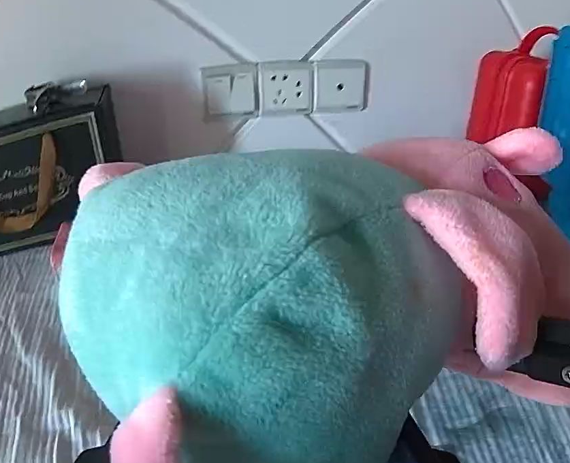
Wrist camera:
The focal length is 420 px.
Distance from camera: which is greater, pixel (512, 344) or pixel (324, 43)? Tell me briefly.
Pixel (324, 43), I'd say.
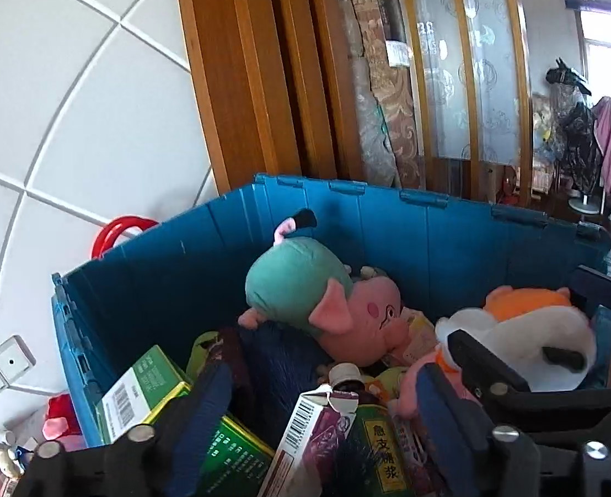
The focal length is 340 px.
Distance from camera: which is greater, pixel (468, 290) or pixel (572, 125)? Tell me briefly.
Pixel (572, 125), I'd say.
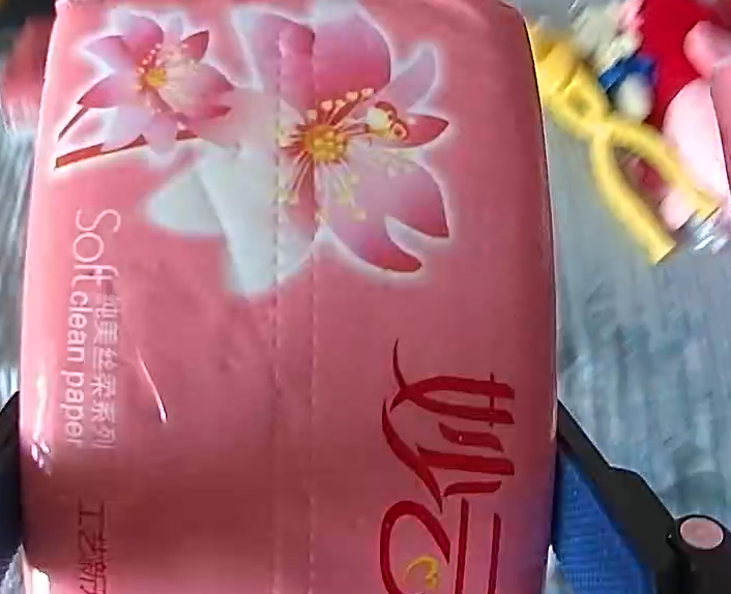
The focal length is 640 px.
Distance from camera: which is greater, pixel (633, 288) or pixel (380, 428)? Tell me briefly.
Pixel (633, 288), I'd say.
